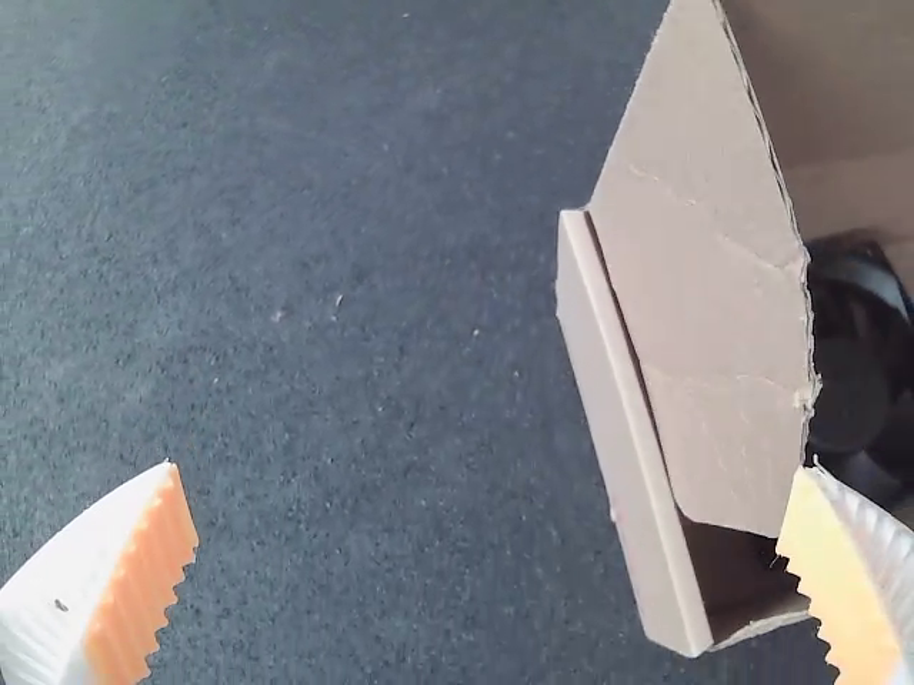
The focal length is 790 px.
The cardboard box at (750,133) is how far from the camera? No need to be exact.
In this image, the depth of the cardboard box at (750,133) is roughly 113 millimeters.
